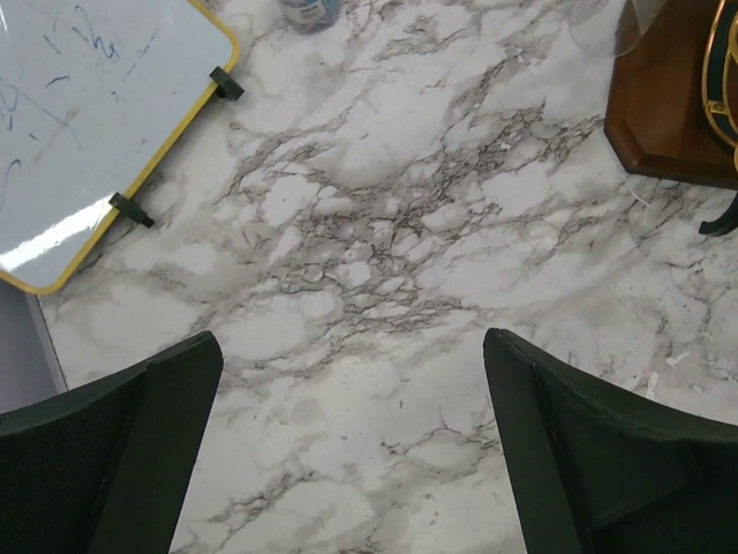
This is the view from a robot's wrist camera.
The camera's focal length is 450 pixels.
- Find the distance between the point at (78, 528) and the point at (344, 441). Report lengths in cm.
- 31.5 cm
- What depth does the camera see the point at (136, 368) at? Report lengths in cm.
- 10.8 cm
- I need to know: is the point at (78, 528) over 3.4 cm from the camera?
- Yes
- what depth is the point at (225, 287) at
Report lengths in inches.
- 16.3 in
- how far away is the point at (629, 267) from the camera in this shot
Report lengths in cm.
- 36.9 cm
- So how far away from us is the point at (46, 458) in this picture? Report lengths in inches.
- 2.7 in
